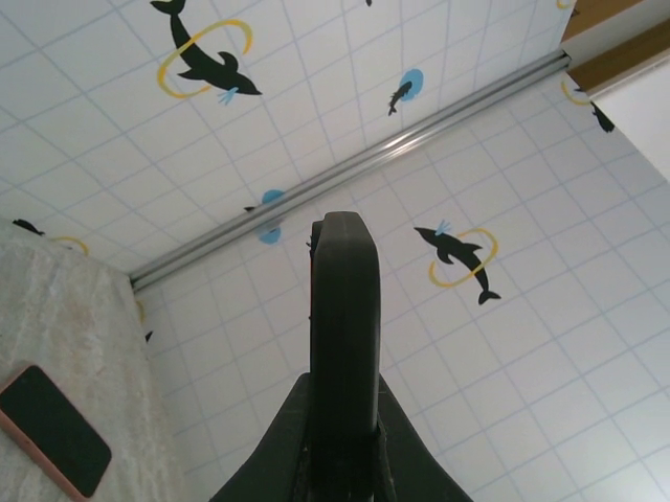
Where along the depth axis is the spot at pixel (262, 311), counting from the camera?
approximately 75.9cm
Between the spot at pixel (250, 398) and the spot at pixel (262, 311), what's the distance?
approximately 15.4cm
Determine whether the spot at pixel (32, 271) or the spot at pixel (215, 143) is closer to the camera.
the spot at pixel (32, 271)
What depth would a depth sensor at the camera report for the spot at pixel (250, 398)?
approximately 70.9cm
Where along the depth axis is the spot at pixel (592, 265), counting from the camera?
approximately 68.7cm
Straight-line distance, the spot at pixel (215, 143) to the spot at pixel (630, 62)?
approximately 118.3cm
200cm — is the spot at pixel (603, 49) closer than that to the camera?
yep
